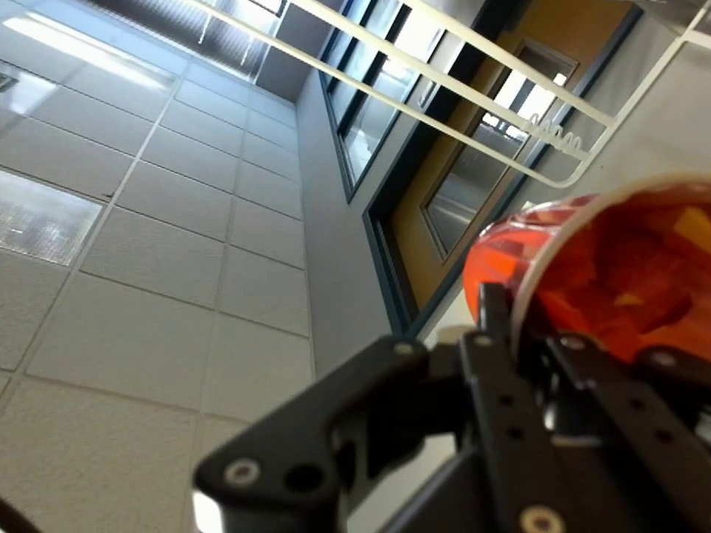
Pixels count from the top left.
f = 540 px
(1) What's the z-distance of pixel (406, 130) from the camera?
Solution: 372.8 centimetres
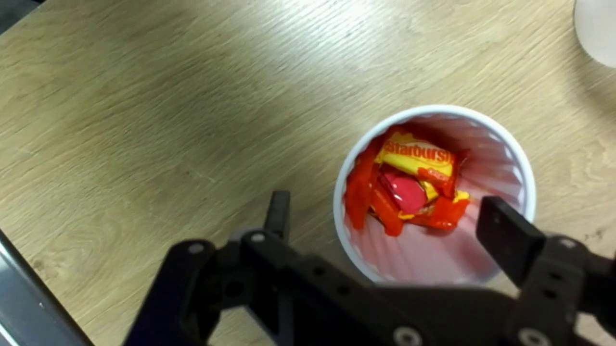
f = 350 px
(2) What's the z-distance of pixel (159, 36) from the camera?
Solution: 27.7 centimetres
